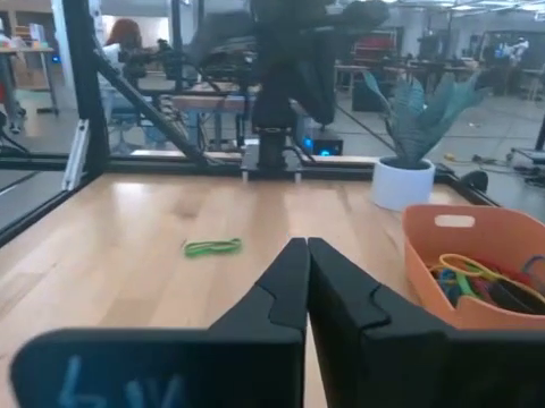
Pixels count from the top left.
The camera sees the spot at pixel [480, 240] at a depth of 444 millimetres.
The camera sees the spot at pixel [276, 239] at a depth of 518 millimetres.
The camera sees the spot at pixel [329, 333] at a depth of 80 millimetres.
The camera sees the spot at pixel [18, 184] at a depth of 719 millimetres.
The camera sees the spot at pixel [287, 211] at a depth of 616 millimetres.
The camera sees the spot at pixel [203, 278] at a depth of 423 millimetres.
